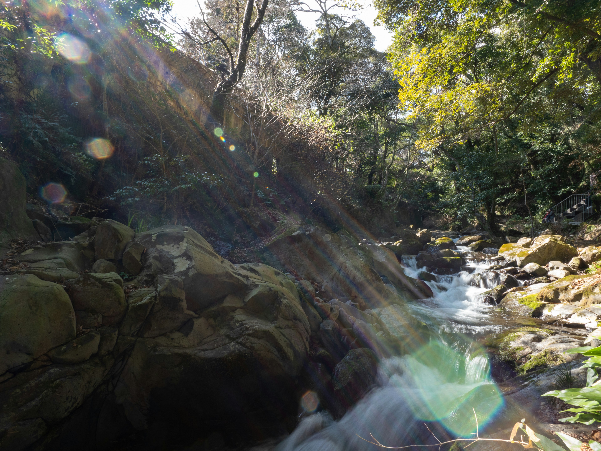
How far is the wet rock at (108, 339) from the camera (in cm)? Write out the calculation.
Edges: (105, 326), (105, 355)
True span ≈ 34.3 cm
Span in pixels = 355 − 326 = 29 px
Focal length ≈ 290 px
Depth = focal length × true span / span in pixels = 290 × 34.3 / 29 = 343.0 cm
